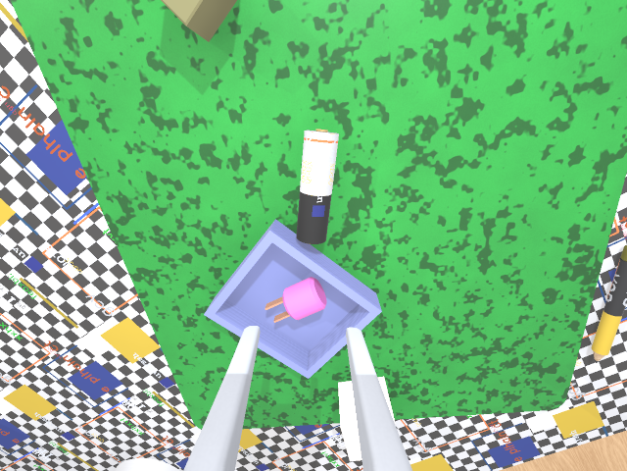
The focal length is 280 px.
* **Distance (the pen at pixel [611, 311], the plug at pixel [301, 299]):** 24 cm.
* **Distance (the tray at pixel [269, 284], the battery at pixel [316, 185]):** 9 cm.
* **Distance (the surface at [401, 122], the surface at [284, 397]):** 26 cm.
* **Distance (the surface at [362, 175], the surface at [614, 123]):** 15 cm.
